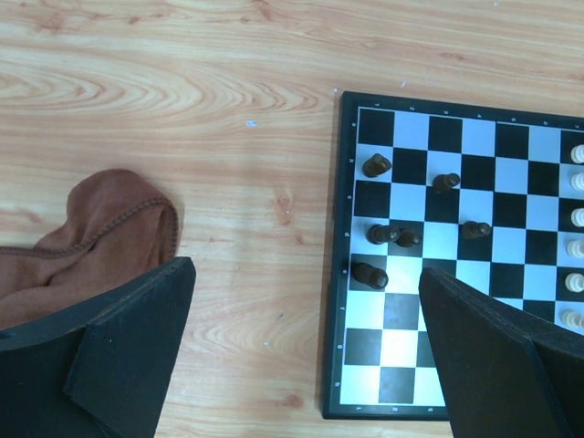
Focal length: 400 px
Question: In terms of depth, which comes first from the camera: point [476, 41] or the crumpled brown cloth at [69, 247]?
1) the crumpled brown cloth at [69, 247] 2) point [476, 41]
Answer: 1)

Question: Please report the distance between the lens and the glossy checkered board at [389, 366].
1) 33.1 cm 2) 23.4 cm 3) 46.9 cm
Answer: 1)

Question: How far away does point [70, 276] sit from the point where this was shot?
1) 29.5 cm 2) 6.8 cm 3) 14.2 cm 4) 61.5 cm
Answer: 1)

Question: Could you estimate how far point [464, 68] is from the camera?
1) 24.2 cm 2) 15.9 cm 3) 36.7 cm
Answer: 3)

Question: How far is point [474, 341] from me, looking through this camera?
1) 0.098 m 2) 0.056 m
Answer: 1)

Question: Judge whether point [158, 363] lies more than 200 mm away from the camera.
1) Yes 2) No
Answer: 2)

